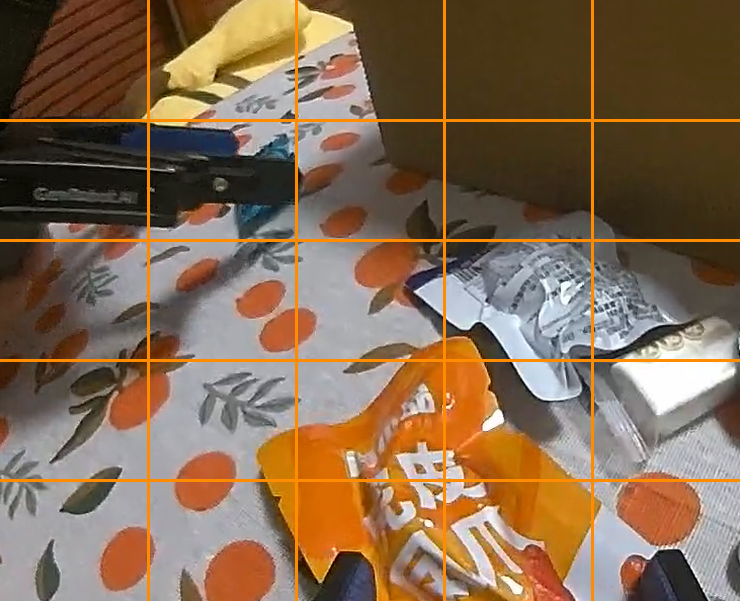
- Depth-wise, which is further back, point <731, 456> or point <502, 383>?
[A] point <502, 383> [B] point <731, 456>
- [A] point <502, 383>
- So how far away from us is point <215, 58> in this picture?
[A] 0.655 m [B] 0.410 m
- [A] 0.655 m
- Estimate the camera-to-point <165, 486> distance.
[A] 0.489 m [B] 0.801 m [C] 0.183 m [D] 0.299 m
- [C] 0.183 m
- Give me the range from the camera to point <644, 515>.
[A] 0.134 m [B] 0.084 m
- [A] 0.134 m
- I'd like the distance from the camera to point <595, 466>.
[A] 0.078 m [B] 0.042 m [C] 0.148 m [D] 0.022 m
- [C] 0.148 m
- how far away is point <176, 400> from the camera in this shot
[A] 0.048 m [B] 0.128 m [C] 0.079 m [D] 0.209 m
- [D] 0.209 m
